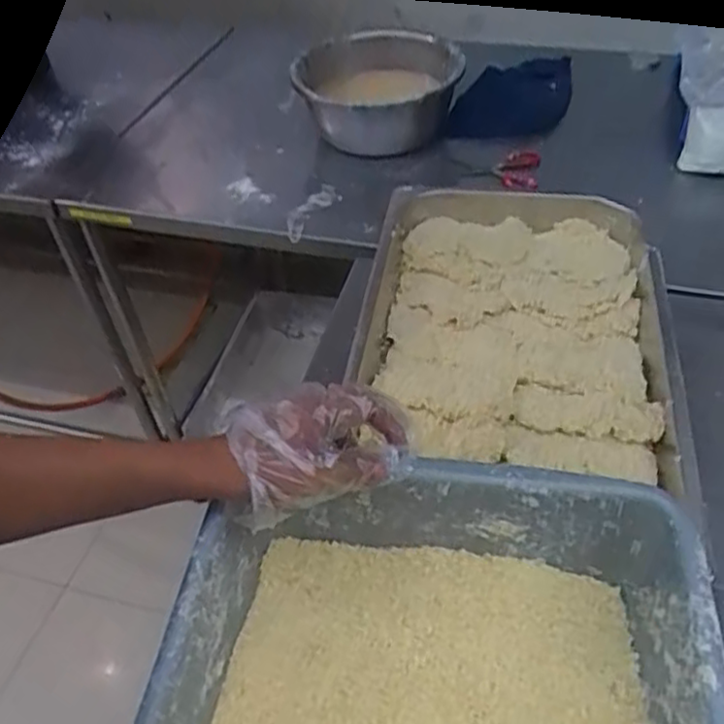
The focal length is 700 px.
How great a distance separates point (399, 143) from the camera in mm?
1048

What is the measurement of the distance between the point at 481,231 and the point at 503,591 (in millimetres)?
522

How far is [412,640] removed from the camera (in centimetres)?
52.0

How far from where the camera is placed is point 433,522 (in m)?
0.54

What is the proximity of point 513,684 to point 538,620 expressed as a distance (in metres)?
0.05

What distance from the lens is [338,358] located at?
945 mm

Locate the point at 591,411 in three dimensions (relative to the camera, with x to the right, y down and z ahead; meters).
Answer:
(0.222, 0.048, 0.675)

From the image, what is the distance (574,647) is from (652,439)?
230mm

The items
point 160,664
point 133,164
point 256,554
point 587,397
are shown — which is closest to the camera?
point 160,664

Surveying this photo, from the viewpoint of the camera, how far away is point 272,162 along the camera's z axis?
118.1 cm

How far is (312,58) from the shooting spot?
3.845ft

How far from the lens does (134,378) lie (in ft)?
4.93

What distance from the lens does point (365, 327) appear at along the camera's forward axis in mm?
771

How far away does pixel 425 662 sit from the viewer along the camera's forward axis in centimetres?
50.9

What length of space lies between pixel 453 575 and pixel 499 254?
470mm

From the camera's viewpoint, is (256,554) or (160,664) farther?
(256,554)

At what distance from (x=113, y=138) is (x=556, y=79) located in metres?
0.86

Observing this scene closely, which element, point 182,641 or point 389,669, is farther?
point 389,669

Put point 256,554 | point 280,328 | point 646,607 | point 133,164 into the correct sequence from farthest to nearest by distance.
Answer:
1. point 280,328
2. point 133,164
3. point 256,554
4. point 646,607

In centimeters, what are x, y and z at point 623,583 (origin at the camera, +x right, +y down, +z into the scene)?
(20.5, 17.3, 54.7)

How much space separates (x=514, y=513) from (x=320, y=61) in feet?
2.96

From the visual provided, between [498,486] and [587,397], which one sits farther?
[587,397]

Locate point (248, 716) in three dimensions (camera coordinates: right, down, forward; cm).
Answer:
(-7.6, 23.9, 47.2)
